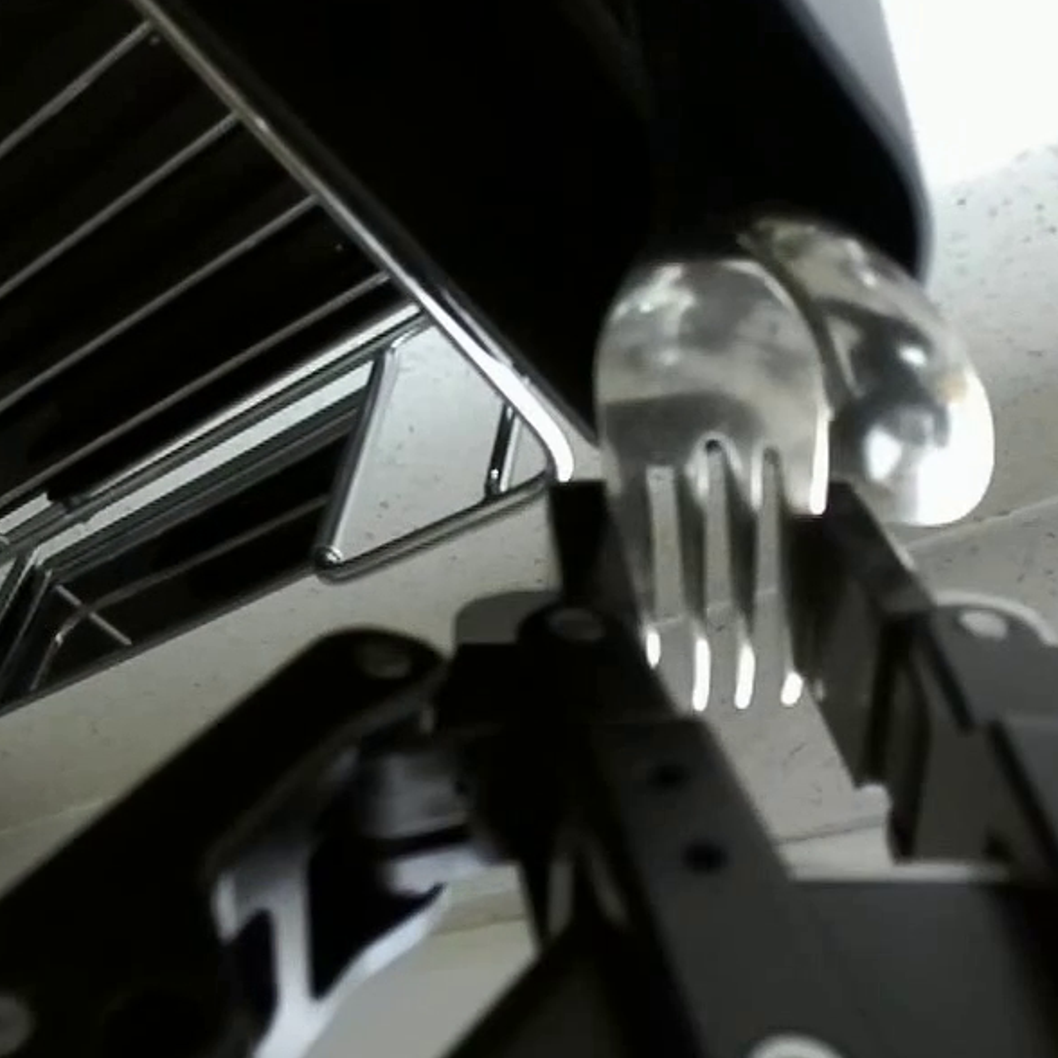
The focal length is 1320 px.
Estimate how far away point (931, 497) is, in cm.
16.4
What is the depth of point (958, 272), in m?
0.389
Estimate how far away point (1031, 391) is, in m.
0.413
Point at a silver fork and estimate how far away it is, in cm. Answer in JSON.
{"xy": [787, 382], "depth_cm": 15.9}
